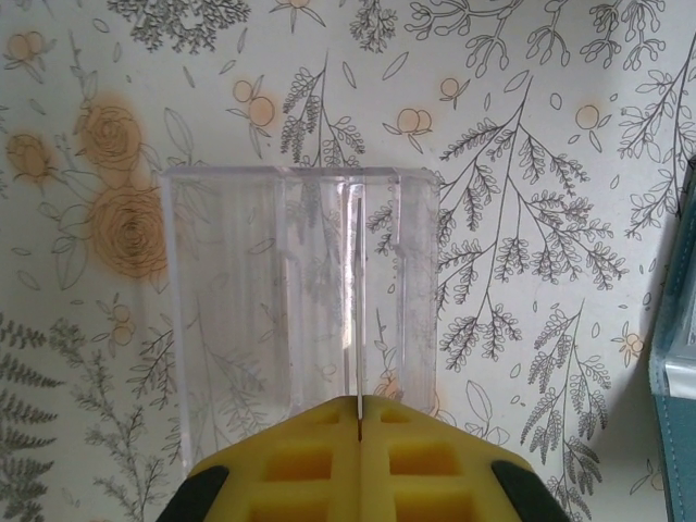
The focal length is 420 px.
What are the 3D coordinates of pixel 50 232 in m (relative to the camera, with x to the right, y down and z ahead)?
(-0.136, -0.013, 0.189)

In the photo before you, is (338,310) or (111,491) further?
(111,491)

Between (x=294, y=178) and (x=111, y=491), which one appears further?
(x=111, y=491)

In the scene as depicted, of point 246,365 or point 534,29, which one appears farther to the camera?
point 246,365

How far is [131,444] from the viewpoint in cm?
20.2

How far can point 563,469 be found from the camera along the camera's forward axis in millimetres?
187

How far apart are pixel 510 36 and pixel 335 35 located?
0.07 m

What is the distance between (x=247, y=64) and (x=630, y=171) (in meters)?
0.16

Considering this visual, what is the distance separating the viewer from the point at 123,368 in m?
0.20

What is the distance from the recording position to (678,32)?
0.516 ft

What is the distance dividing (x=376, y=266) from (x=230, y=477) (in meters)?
0.12

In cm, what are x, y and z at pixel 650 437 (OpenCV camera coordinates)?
(13.0, 7.6, 18.2)

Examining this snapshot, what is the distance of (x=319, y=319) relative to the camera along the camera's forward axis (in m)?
0.18

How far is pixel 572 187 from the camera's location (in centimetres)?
16.9

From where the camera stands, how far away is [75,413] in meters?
0.20

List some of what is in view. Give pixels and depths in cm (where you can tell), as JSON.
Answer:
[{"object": "transparent tray", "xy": [239, 305]}, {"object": "thin credit card", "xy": [357, 294], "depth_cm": 17.6}]

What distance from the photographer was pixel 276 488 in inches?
2.28

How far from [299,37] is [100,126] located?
3.67 inches
